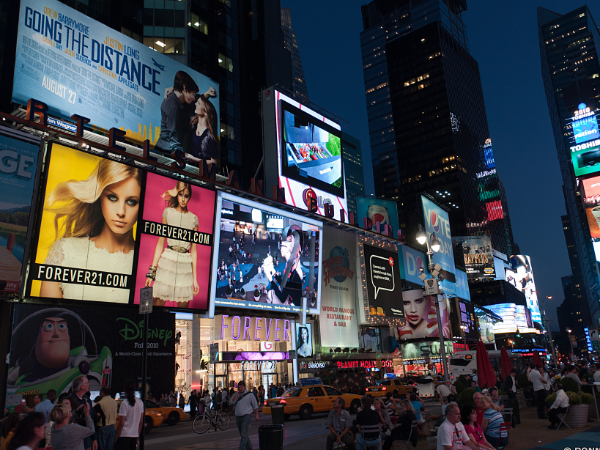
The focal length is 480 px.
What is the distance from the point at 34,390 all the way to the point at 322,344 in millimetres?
27149

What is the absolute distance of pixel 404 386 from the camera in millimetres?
33658

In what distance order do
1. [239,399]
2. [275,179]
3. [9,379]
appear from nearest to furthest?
1. [239,399]
2. [9,379]
3. [275,179]

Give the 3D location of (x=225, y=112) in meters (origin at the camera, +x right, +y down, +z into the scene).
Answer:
(-9.76, -14.72, 63.30)

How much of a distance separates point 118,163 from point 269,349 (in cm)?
2082

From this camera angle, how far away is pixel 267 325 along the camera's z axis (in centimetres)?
4239

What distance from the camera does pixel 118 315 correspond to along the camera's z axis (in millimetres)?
29356

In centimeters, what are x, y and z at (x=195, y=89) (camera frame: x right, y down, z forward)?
(-934, -1216, 4353)

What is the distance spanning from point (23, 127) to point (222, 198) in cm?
1415

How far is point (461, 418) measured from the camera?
28.2 feet

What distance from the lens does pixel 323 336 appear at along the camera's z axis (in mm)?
47236

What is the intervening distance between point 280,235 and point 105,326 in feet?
57.7

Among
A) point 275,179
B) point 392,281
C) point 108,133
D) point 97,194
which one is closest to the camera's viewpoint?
point 97,194

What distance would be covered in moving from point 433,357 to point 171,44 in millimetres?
52284

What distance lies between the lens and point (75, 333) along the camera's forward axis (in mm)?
27366

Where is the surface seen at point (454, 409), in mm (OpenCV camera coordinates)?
(2520, 3002, 7854)

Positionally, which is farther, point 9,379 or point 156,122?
point 156,122

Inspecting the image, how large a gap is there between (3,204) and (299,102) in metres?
31.0

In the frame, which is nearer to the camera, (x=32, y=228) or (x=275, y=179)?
(x=32, y=228)

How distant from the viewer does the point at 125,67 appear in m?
38.6

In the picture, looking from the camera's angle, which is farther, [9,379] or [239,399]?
[9,379]

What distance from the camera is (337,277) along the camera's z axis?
50.4 meters

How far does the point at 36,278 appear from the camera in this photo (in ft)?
88.1
